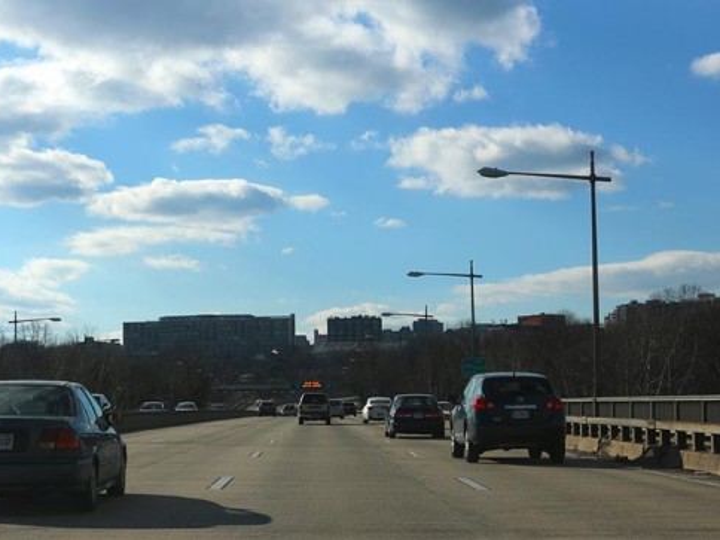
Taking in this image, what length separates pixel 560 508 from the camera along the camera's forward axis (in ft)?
43.8

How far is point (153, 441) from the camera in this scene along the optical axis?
3713 centimetres

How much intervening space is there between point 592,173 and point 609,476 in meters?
11.0

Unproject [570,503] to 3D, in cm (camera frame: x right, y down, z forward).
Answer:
(274, 304, 1388)

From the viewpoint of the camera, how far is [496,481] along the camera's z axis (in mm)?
17539

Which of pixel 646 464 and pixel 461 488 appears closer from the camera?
pixel 461 488

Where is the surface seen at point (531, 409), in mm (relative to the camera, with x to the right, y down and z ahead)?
(3519, 2866, 21803)

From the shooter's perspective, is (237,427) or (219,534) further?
(237,427)

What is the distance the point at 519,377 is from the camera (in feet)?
73.3

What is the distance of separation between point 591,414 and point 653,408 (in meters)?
6.14

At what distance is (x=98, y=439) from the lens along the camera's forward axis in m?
12.9

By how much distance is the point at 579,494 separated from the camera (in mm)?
15160

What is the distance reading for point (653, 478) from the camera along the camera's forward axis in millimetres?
18431

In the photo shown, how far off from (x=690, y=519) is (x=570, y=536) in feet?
7.17

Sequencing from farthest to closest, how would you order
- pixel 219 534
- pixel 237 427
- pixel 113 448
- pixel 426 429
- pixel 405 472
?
pixel 237 427 → pixel 426 429 → pixel 405 472 → pixel 113 448 → pixel 219 534

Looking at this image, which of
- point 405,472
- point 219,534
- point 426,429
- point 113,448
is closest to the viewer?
point 219,534

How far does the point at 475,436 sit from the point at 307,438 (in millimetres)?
16900

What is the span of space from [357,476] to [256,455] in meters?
7.45

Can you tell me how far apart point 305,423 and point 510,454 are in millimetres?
39872

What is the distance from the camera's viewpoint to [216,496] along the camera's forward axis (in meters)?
14.9

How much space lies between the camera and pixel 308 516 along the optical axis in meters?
12.3

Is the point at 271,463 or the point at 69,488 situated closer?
the point at 69,488

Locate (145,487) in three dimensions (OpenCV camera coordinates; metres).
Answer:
(-3.36, 3.39, 16.48)
